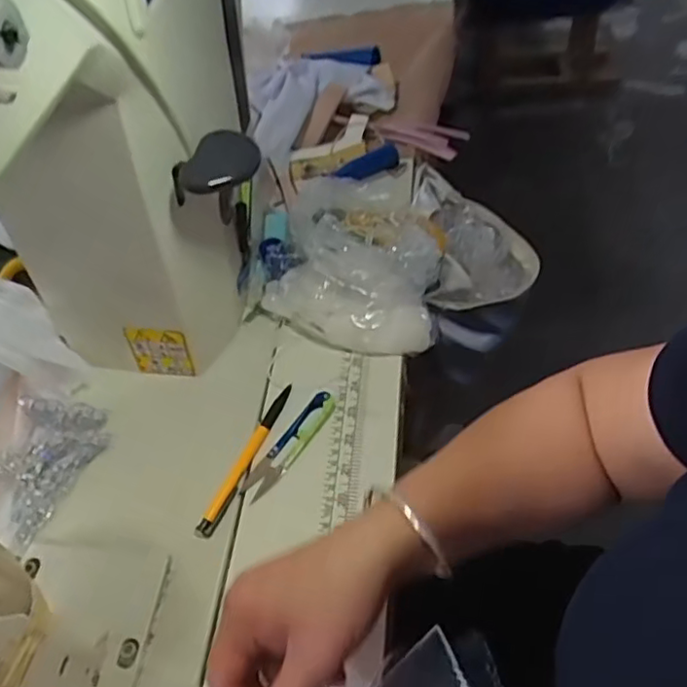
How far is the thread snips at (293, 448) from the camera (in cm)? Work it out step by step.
Opposite edges: (328, 392), (245, 493)
Actual size parallel to the image plane ≈ 10.3 cm
Size in pixels = √((328 - 245)² + (493 - 392)²) = 131 px
Focal length ≈ 640 px
Depth = focal length × actual size / size in pixels = 640 × 10.3 / 131 = 50.3 cm
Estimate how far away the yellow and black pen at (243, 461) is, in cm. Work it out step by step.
Opposite edges: (291, 386), (199, 537)
Actual size parallel to the image plane ≈ 13.7 cm
Size in pixels = √((291 - 199)² + (537 - 386)²) = 177 px
Depth = focal length × actual size / size in pixels = 640 × 13.7 / 177 = 49.5 cm
